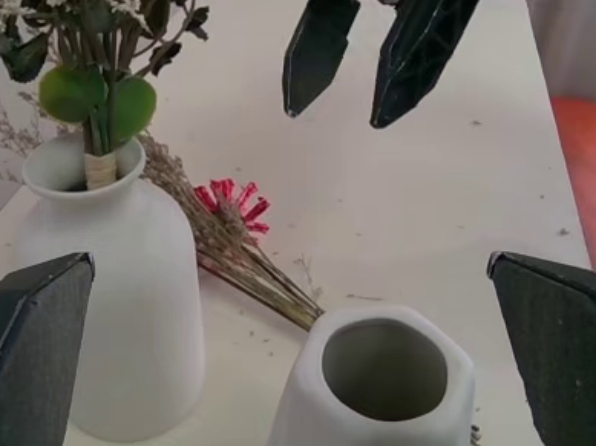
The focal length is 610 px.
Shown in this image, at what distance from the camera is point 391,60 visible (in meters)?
0.23

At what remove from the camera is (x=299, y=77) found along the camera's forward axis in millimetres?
323

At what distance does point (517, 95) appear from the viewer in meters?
0.54

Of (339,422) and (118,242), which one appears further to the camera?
(118,242)

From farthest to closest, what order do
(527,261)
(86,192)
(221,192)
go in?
(221,192) → (86,192) → (527,261)

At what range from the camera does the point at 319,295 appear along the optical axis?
35.2cm

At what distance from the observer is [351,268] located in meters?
0.37

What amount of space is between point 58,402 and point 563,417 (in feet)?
0.23

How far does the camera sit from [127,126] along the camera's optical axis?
8.67 inches

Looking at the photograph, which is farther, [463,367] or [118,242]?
[118,242]

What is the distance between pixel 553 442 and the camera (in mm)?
86

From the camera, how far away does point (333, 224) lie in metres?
0.40

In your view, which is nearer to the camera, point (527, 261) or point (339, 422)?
point (527, 261)

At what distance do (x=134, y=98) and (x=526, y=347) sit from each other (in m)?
0.17

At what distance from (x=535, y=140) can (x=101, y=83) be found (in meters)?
0.37

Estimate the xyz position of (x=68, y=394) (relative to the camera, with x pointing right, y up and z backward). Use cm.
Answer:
(-3.4, -2.6, -8.6)

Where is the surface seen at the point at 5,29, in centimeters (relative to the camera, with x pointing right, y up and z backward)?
(-9.4, 6.2, -18.4)

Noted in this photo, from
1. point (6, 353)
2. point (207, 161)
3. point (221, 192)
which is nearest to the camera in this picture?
point (6, 353)

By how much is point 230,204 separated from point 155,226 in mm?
111

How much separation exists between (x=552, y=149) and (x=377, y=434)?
1.286ft

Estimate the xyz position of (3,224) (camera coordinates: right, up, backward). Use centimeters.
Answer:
(-20.2, -0.1, -39.5)

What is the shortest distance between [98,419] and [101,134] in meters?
0.13

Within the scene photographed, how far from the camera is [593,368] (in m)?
0.08
